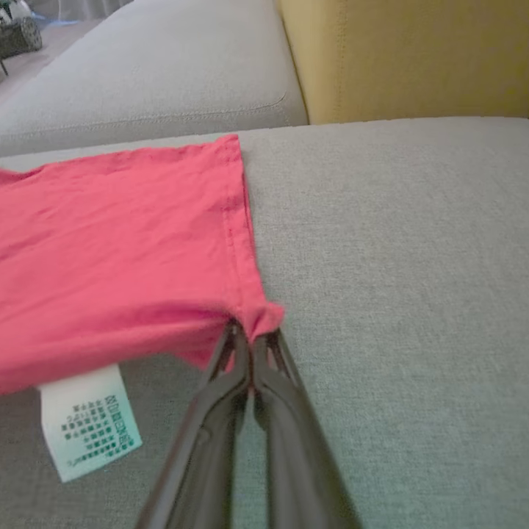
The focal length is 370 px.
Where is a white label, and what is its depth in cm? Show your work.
Location: (87, 423)
Endpoints: (74, 376), (101, 467)
Size in pixels = sqrt((101 - 74)^2 + (467 - 376)^2) = 95 px
Actual size ≈ 4.3 cm
Distance = focal length * actual size / size in pixels = 370 * 4.3 / 95 = 16.7 cm
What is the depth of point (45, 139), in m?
0.583
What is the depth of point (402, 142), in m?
0.358
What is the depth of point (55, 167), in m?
0.335
